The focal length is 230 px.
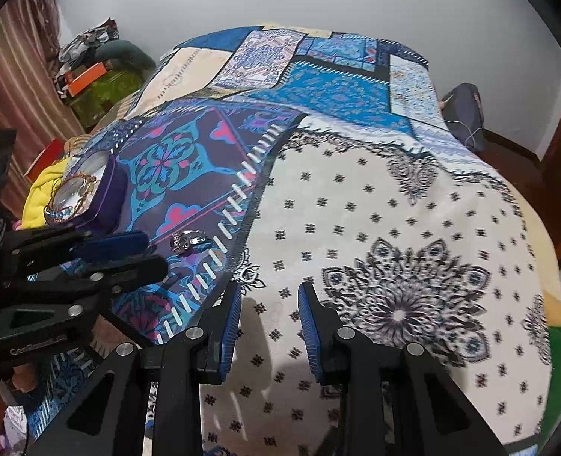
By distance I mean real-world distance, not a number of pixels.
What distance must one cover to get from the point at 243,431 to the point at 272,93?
40.6 centimetres

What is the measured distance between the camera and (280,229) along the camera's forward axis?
15.7cm

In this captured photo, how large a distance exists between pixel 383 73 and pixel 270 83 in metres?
0.265

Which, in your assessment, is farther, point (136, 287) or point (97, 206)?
point (97, 206)

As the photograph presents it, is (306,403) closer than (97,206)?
Yes

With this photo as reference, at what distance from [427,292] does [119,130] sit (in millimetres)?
380

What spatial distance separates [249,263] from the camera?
153 millimetres

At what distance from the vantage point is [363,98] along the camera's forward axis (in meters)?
0.370

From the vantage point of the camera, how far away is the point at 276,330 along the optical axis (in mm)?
127

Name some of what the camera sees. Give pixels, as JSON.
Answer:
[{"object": "striped curtain", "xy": [14, 77]}]

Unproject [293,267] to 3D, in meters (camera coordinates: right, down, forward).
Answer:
(0.008, 0.025, 0.149)

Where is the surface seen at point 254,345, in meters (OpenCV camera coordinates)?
(-0.015, 0.068, 0.121)

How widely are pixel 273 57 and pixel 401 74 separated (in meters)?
0.313

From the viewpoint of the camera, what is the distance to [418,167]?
0.161 m

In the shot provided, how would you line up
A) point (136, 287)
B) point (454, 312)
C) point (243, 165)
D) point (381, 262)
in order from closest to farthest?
point (454, 312) < point (136, 287) < point (381, 262) < point (243, 165)

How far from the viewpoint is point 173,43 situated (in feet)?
3.474

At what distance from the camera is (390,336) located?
0.097 metres

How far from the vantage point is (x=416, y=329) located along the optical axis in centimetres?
9.1
